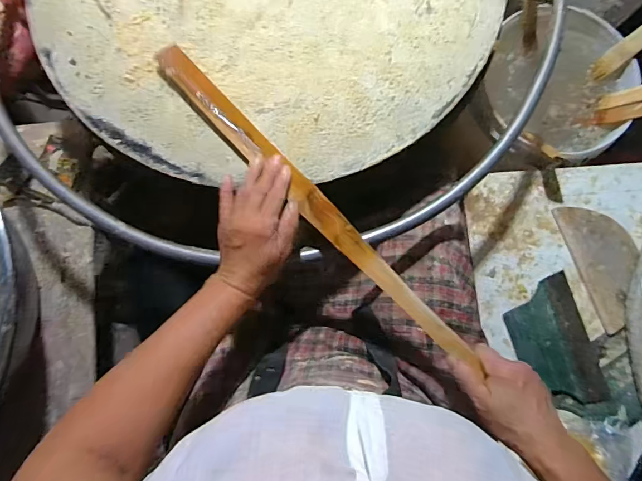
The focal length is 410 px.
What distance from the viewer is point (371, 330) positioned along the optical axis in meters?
0.588

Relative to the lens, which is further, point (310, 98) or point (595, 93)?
point (595, 93)

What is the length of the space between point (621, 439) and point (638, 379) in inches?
3.67

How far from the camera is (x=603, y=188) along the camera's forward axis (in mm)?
689

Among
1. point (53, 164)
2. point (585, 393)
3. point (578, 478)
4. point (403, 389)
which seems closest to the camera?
point (578, 478)

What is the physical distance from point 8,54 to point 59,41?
0.282m

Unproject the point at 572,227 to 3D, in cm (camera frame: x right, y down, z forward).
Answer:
(41.9, -2.3, 67.4)

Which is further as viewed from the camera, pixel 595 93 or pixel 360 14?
pixel 595 93

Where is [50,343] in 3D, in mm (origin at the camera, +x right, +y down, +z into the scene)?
(-433, 164, 673)

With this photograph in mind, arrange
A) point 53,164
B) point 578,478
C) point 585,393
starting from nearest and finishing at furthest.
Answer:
point 578,478 < point 585,393 < point 53,164

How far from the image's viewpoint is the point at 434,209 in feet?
1.663

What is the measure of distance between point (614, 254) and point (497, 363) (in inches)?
15.10

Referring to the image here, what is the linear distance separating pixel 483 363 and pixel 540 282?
0.967 feet

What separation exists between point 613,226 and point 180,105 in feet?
2.302

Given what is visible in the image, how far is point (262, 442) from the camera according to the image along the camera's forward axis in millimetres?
273

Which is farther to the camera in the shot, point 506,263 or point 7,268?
point 506,263

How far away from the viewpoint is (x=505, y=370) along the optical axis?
437 mm

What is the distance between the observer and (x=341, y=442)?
282mm

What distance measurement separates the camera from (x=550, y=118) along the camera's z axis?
0.728 metres

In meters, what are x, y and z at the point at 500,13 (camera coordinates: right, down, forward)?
(0.237, -0.299, 0.516)

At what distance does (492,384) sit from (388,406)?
0.599 feet

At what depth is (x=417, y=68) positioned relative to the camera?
0.507m

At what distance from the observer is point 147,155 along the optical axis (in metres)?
0.501
